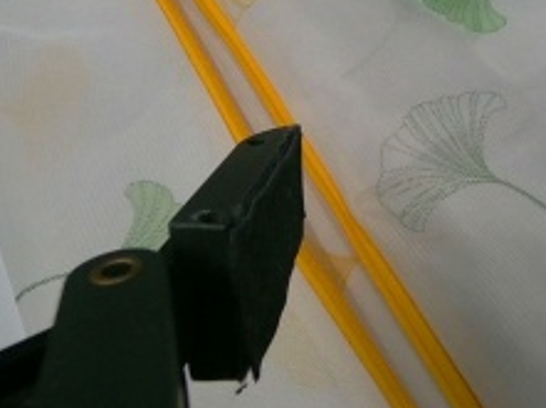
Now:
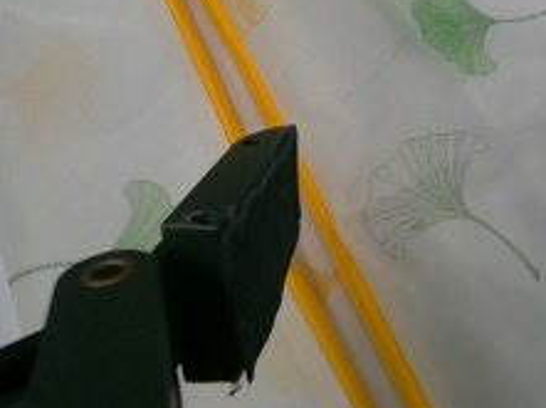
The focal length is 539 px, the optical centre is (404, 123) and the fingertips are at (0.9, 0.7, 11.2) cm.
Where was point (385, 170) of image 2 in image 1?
[396, 139]
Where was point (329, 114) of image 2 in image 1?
[332, 91]
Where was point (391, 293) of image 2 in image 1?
[417, 270]
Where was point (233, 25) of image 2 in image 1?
[224, 14]
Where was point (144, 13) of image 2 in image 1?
[135, 15]
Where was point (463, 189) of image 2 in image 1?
[483, 151]
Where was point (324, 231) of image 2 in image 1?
[337, 212]
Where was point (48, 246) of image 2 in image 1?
[52, 258]
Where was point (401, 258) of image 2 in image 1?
[423, 231]
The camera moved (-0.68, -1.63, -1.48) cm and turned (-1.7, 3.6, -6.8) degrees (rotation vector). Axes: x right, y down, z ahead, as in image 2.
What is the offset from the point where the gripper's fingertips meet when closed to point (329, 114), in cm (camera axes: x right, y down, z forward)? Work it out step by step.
Match in image 1: (332, 91)
Lens distortion: small
Corrected for the turn = (332, 91) rotated by (1.7, -3.6, 6.8) degrees = (302, 64)
Disparity in y = 64 - 114 = -50 px
Pixels from centre = 64 - 123 = -59 px
Depth = (focal length * move down - pixels from centre * move ahead) / disparity = (539 * (-1.63) - (-59) * (-1.48)) / (-50) = (-878.57 - 87.32) / (-50) = -965.89 / (-50) = 19.3 cm
Right of the camera = (x - centre x) * depth / focal length = (329 - 404) * 19.3 / 539 = -2.7 cm
Down from the camera = (y - centre y) * depth / focal length = (114 - 123) * 19.3 / 539 = -0.3 cm
From the fingertips = (right, down, depth) - fingertips = (-2.7, -0.3, 19.3) - (0.9, 0.7, 11.2) = (-3.6, -1.0, 8.1) cm
Would the fingertips close on that exact spot? no
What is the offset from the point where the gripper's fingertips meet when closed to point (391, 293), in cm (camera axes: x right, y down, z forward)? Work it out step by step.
Match in image 1: (417, 270)
Lens distortion: small
Corrected for the turn = (417, 270) rotated by (1.7, -3.6, 6.8) degrees = (367, 252)
Disparity in y = 252 - 293 = -41 px
Pixels from centre = 252 - 123 = 129 px
Depth = (focal length * move down - pixels from centre * move ahead) / disparity = (539 * (-1.63) - 129 * (-1.48)) / (-41) = (-878.57 - (-190.92)) / (-41) = -687.65 / (-41) = 16.8 cm
Right of the camera = (x - centre x) * depth / focal length = (391 - 404) * 16.8 / 539 = -0.4 cm
Down from the camera = (y - centre y) * depth / focal length = (293 - 123) * 16.8 / 539 = 5.3 cm
From the fingertips = (right, down, depth) - fingertips = (-0.4, 5.3, 16.8) - (0.9, 0.7, 11.2) = (-1.3, 4.6, 5.6) cm
Would the fingertips close on that exact spot? no
